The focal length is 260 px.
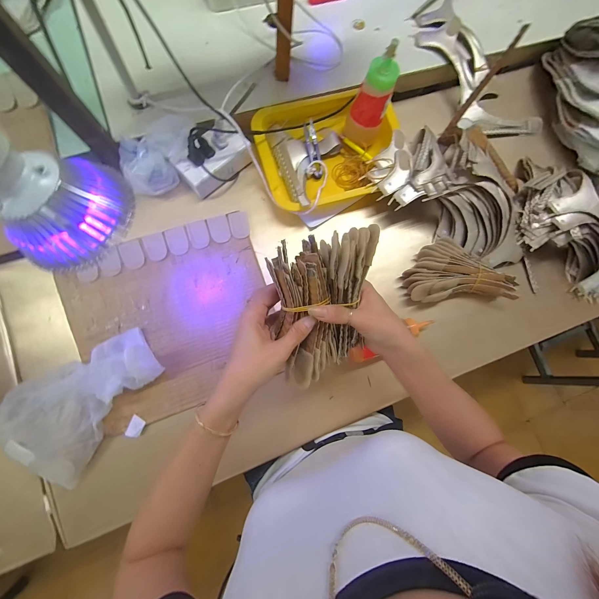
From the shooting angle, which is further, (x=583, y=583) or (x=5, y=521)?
(x=5, y=521)

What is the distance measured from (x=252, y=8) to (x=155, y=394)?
2.230 feet

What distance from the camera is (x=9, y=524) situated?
420mm

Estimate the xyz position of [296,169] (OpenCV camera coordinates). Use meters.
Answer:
(-0.005, -0.231, 0.467)

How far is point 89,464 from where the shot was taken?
0.384 meters

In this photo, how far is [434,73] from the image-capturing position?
0.512 metres

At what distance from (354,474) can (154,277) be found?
0.396m

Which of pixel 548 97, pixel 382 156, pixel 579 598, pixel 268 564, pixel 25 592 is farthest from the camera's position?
pixel 25 592

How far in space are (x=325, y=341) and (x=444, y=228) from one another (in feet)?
1.099

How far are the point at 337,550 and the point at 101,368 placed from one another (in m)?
0.355

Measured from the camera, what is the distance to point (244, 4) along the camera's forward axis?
456 mm

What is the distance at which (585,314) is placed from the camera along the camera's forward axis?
480 millimetres

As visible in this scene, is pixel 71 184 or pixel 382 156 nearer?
pixel 71 184

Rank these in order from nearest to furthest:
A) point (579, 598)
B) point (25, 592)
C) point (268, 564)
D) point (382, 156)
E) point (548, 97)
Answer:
point (579, 598) < point (268, 564) < point (382, 156) < point (548, 97) < point (25, 592)

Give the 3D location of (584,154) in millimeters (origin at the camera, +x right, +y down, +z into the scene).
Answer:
(551, -280, 507)

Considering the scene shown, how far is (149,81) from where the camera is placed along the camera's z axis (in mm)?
428

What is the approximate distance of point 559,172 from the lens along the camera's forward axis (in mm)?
483

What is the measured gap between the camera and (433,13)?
1.633ft

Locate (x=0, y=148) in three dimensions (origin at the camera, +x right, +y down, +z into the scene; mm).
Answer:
(-163, -82, 143)

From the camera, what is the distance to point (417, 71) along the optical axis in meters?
0.512

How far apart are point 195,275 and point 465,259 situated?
46.1cm

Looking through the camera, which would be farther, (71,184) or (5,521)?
(5,521)

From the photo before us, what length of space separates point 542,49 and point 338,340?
0.740 m
